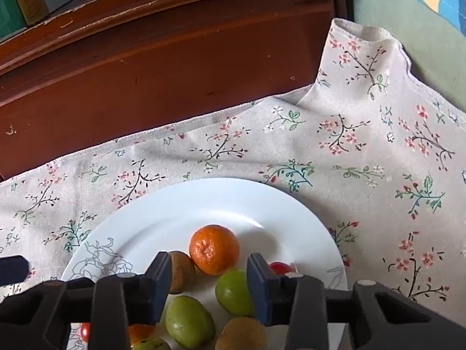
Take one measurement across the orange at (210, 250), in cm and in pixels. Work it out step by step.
Physical size ≈ 3.2 cm
Endpoints: (194, 262), (234, 235)
Size in pixels = √((234 - 194)² + (262 - 235)²) = 48 px
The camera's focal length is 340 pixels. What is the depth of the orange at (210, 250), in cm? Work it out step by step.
Distance = focal length × physical size / size in pixels = 340 × 3.2 / 48 = 22.7 cm
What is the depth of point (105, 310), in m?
0.075
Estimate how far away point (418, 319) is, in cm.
6.5
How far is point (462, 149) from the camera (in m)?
0.169
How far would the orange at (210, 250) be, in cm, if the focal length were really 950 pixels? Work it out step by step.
Distance = focal length × physical size / size in pixels = 950 × 3.2 / 48 = 63.3 cm
